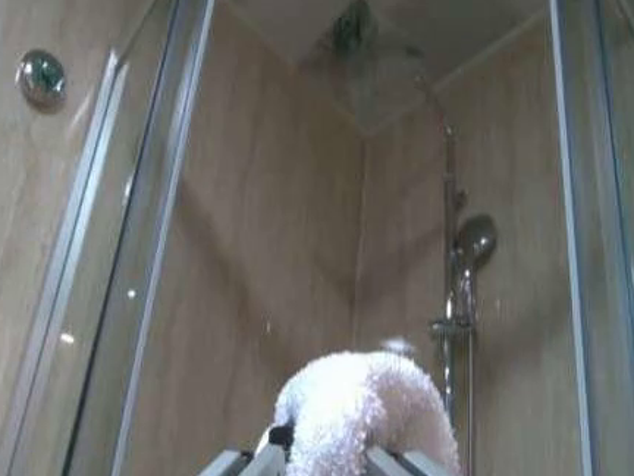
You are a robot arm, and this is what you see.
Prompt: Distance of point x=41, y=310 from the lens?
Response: 0.873 meters

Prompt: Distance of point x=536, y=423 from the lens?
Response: 0.890 meters

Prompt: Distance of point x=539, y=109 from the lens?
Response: 1.204 meters

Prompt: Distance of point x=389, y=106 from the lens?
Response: 1.607 meters

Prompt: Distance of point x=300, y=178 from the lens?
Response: 1.451 meters

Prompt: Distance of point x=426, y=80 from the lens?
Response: 1.514 meters

